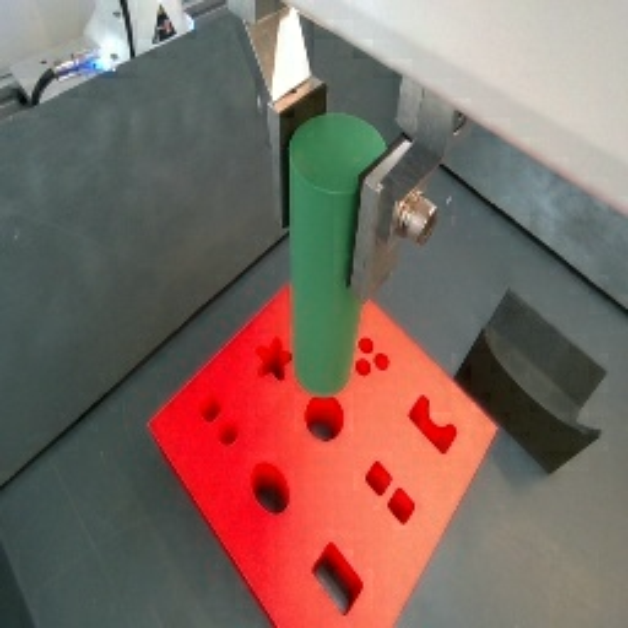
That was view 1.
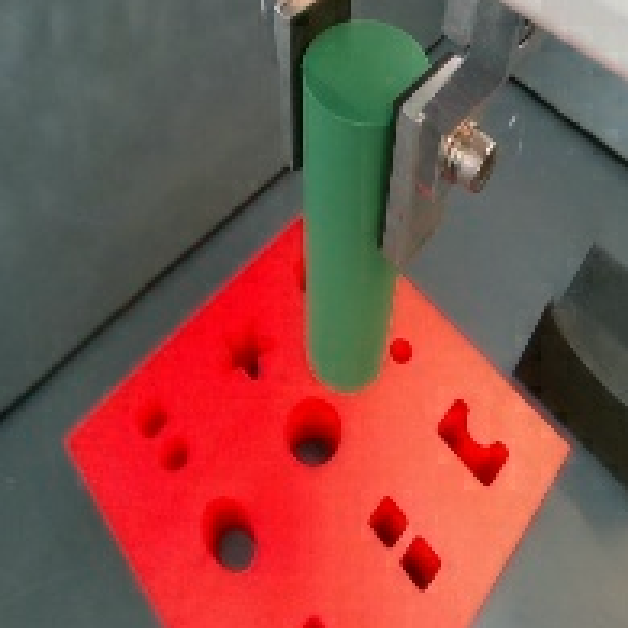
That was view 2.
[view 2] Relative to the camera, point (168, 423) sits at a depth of thirty-three centimetres.
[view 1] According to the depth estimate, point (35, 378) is thirty-six centimetres from the camera.
